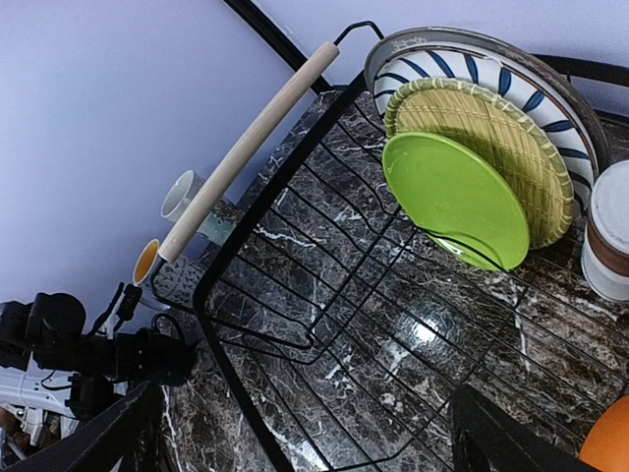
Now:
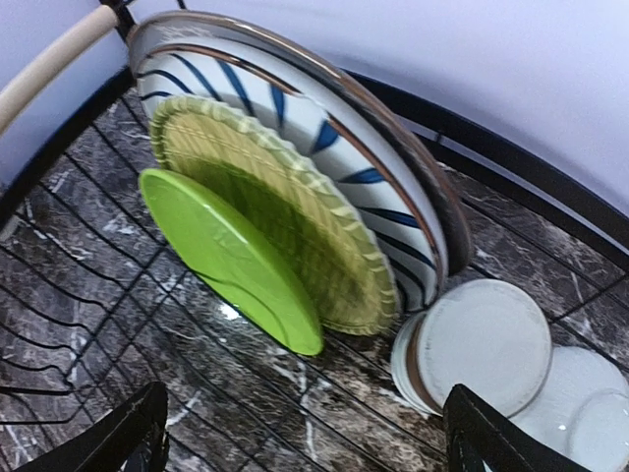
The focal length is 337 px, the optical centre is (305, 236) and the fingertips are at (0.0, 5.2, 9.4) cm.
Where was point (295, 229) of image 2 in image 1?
[497, 165]
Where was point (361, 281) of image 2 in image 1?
[547, 185]
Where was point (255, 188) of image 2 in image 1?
[466, 140]
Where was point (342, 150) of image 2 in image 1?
[515, 90]
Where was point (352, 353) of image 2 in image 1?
[551, 272]
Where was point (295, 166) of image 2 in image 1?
[493, 100]
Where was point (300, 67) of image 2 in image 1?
[477, 45]
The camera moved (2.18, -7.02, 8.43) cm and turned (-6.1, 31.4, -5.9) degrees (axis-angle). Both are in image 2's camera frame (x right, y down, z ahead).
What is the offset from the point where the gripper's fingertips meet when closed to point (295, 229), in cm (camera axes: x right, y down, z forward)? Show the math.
Same point in image 1: (497, 165)
Lens distortion: too large to triangulate
Depth ≈ 18.3 cm
Right of the camera = (x - centre x) * depth / focal length = (295 - 305) * 18.3 / 337 = -0.5 cm
Down from the camera = (y - centre y) * depth / focal length = (229 - 236) * 18.3 / 337 = -0.4 cm
From the fingertips = (right, down, depth) - fingertips = (-0.5, -0.4, 18.3) - (0.0, 5.2, 9.4) = (-0.5, -5.6, 8.9) cm
Between the fingers? no
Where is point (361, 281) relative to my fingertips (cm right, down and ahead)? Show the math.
Same point in image 1: (547, 185)
Lens distortion: large, but it mostly cancels out here
Corrected for the turn = (547, 185) rotated by (6.1, -31.4, 5.9) degrees = (337, 173)
Shift in y = 173 - 281 = -108 px
Pixels from centre = 173 - 236 = -63 px
Depth = (focal length * move down - pixels from centre * move ahead) / shift = (337 * (-7.02) - (-63) * 8.43) / (-108) = (-2365.74 - (-531.09)) / (-108) = -1834.65 / (-108) = 17.0 cm
Right of the camera = (x - centre x) * depth / focal length = (361 - 305) * 17.0 / 337 = 2.8 cm
Down from the camera = (y - centre y) * depth / focal length = (281 - 236) * 17.0 / 337 = 2.3 cm
From the fingertips = (right, down, depth) - fingertips = (2.8, 2.3, 17.0) - (0.0, 5.2, 9.4) = (2.8, -2.9, 7.6) cm
Between the fingers? no
